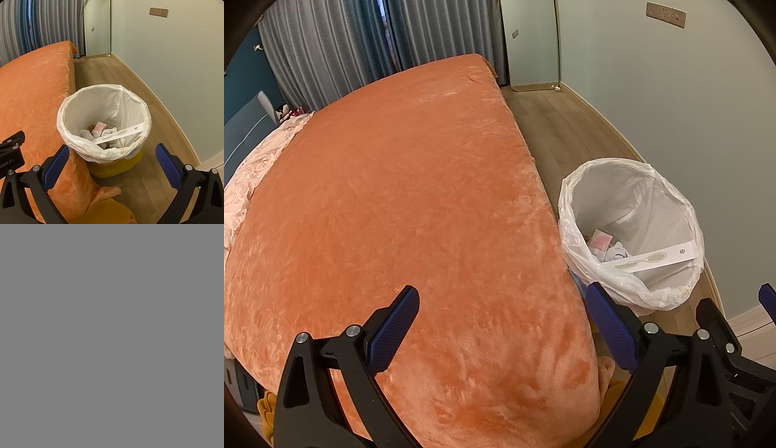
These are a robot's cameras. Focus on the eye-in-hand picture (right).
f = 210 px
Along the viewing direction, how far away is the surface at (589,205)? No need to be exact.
39 centimeters
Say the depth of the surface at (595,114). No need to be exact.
130 centimeters
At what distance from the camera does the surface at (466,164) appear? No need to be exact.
38 centimeters
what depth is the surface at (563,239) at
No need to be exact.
24 centimeters
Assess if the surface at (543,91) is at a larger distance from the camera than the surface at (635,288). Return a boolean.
True
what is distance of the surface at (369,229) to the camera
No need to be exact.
32 centimeters
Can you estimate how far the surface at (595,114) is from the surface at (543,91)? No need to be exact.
65 centimeters
